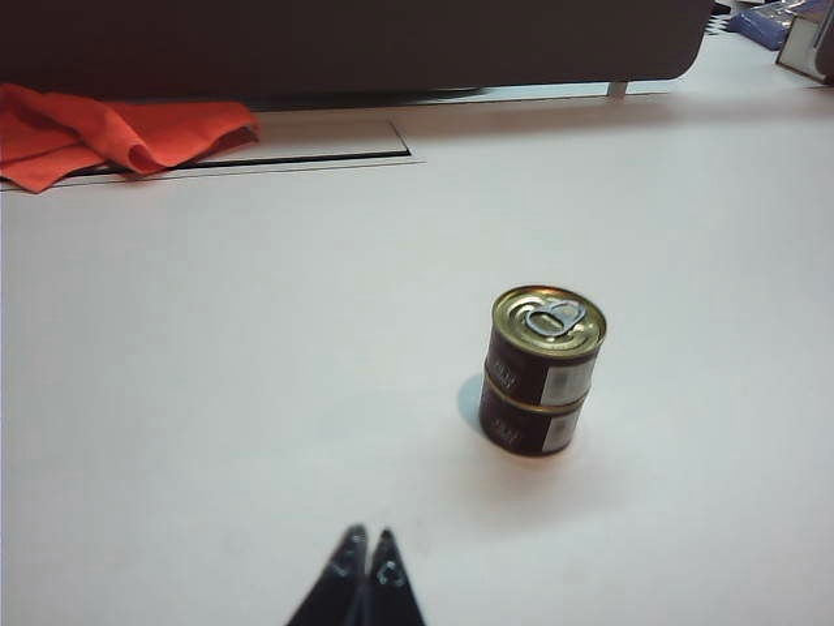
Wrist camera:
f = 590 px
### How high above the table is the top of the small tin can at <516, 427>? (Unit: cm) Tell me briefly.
Its top is 3 centimeters up.

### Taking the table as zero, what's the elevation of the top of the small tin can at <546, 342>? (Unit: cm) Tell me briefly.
Its top is 7 centimeters up.

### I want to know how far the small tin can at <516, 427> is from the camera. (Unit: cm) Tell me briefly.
The small tin can at <516, 427> sits about 30 centimeters away.

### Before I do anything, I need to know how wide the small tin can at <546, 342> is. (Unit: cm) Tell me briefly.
roughly 5 centimeters

